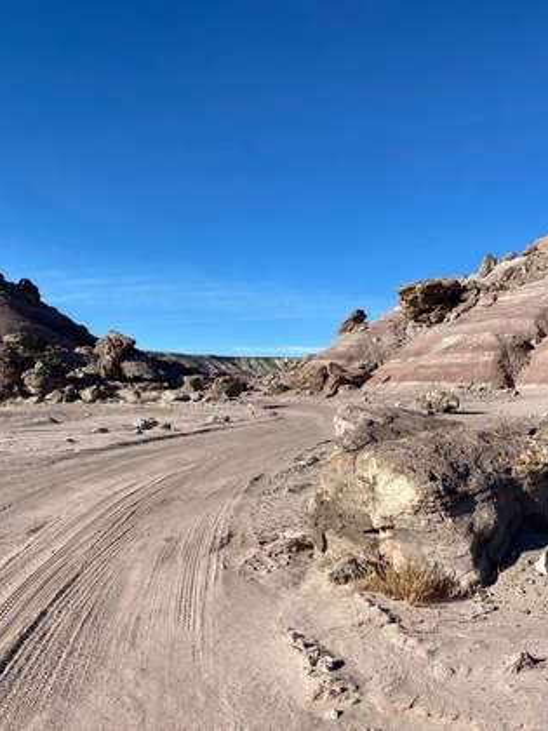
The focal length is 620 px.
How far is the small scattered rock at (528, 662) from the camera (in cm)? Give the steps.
Endpoints: (508, 670), (544, 658)
Actual size ≈ 28.2 cm
Size in pixels = sqrt((544 - 508)^2 + (670 - 658)^2) = 38 px
Depth = focal length * actual size / size in pixels = 620 * 28.2 / 38 = 460.1 cm
